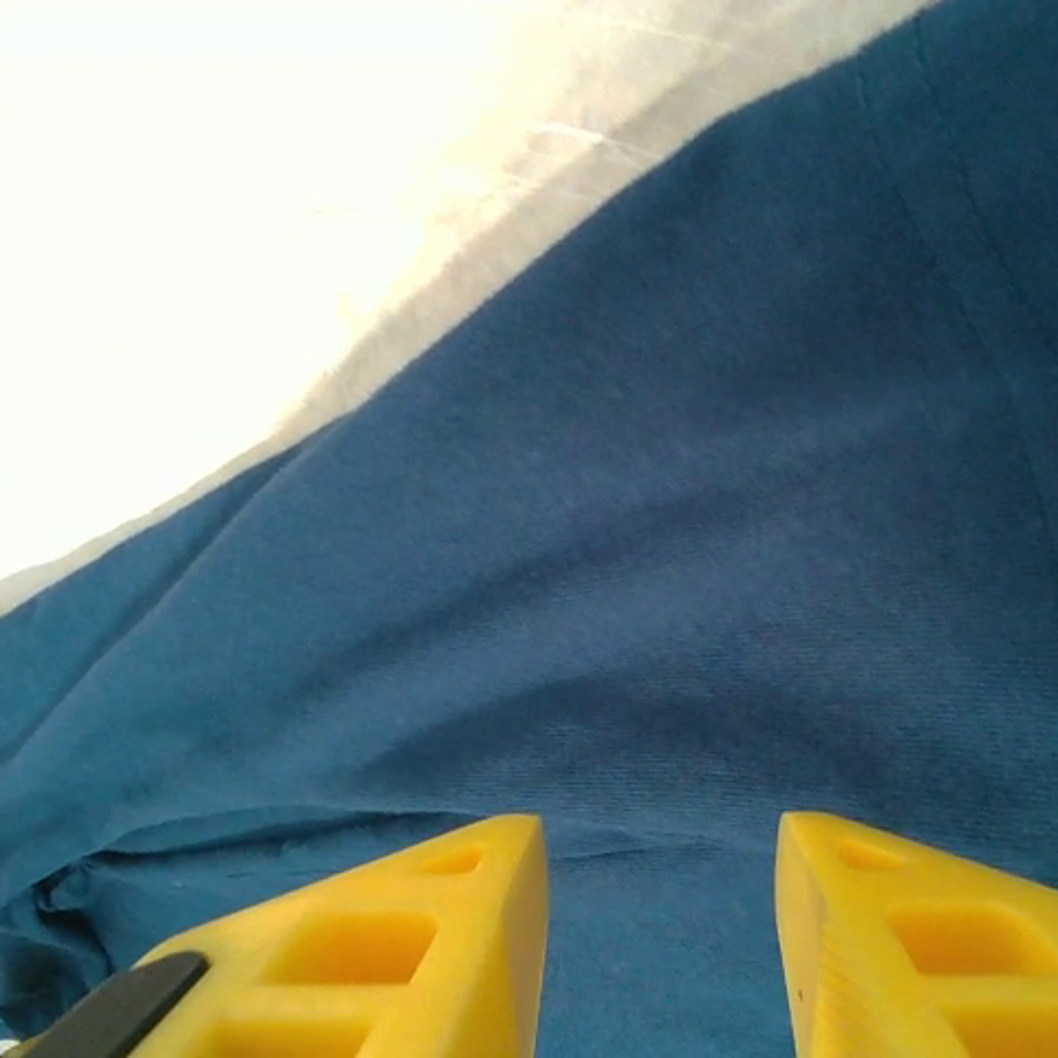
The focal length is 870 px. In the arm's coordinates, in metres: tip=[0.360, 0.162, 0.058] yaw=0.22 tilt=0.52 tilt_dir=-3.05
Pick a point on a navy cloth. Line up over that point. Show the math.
Navy cloth: pixel (871, 483)
Spot straight below the gripper: (794, 679)
Offset right in the picture ≈ 0.008 m
Offset up in the picture ≈ 0.030 m
Picture right, in the arm's axes = (cos(yaw), sin(yaw)) = (cos(0.22), sin(0.22)) = (0.976, 0.218)
Picture up, in the arm's axes = (-sin(yaw), cos(yaw)) = (-0.218, 0.976)
Move = offset right × picture right + offset up × picture up = 0.008 × (0.976, 0.218) + 0.030 × (-0.218, 0.976) = (0.001, 0.031) m
Goal = tip + move = (0.360, 0.162) + (0.001, 0.031) = (0.361, 0.193) m
Distance to move = √(0.001² + 0.031²) = 0.031 m
Lined up before moving (within 0.02 m)? 0.031 ≥ 0.02, so no
